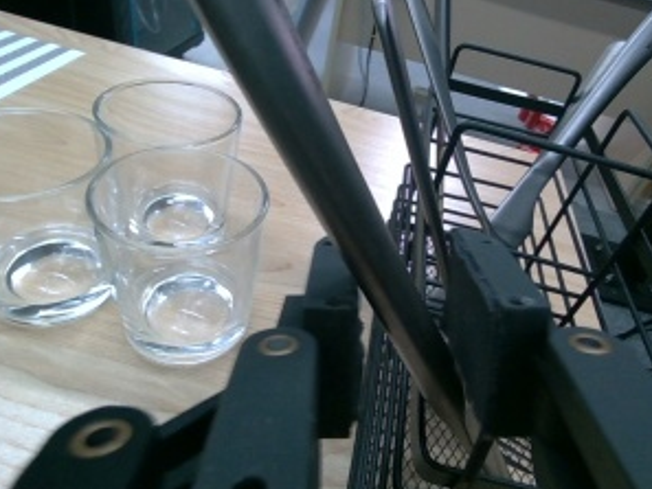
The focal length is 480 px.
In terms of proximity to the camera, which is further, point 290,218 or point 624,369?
point 290,218

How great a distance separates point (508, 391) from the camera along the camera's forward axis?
7.3cm

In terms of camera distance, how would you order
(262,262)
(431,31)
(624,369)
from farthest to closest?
(262,262), (431,31), (624,369)

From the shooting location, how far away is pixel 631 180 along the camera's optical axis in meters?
1.651

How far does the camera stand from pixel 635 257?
51.98 inches

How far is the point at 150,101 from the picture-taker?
0.278m

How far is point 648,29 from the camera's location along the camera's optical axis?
0.211m

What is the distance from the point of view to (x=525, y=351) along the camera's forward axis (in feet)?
0.234

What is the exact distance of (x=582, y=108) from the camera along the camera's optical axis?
215 mm

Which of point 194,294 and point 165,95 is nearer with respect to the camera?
point 194,294

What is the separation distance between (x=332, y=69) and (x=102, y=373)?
160.4 cm

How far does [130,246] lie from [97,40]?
1.357 ft

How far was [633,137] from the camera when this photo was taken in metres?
1.666

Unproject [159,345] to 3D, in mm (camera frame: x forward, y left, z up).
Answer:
(230, 77, -47)

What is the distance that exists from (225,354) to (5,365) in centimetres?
9.7

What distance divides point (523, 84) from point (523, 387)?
1.653 m

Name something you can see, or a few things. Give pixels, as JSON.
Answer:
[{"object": "black wire cutlery basket", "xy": [604, 185]}, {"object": "steel utensil handle", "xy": [334, 198]}]

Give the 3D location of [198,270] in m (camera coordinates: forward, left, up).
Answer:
(0.196, 0.050, -0.011)
